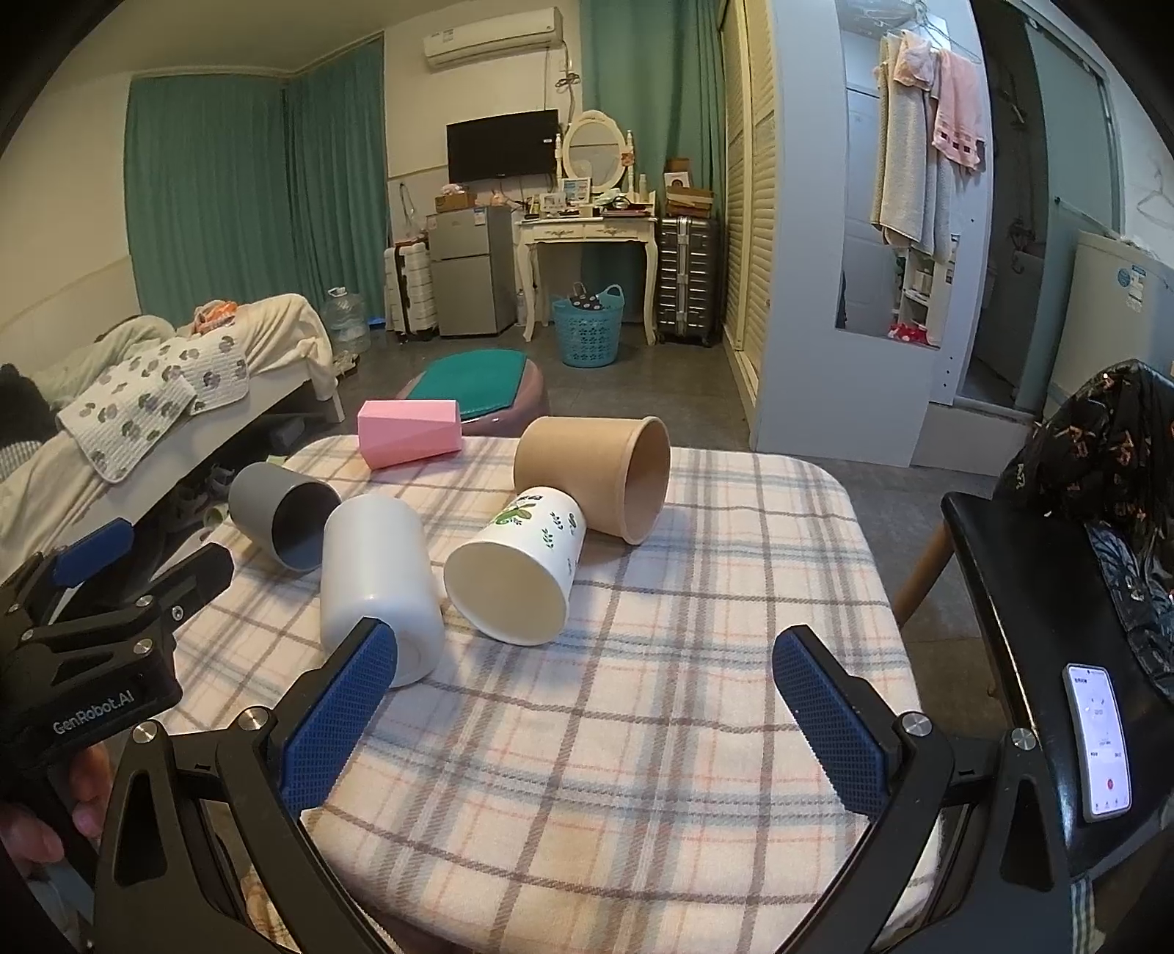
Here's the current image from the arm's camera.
Which way in the image would the grey cup at column 287, row 531 need to slide to cover the brown paper cup at column 609, row 461, left or right?
[a] left
[b] right
-> [b] right
Seen from the camera, does reaching the brown paper cup at column 609, row 461 from its left put the hand between the plain white cup at column 376, row 571 and the brown paper cup at column 609, row 461?
[a] yes
[b] no
-> [a] yes
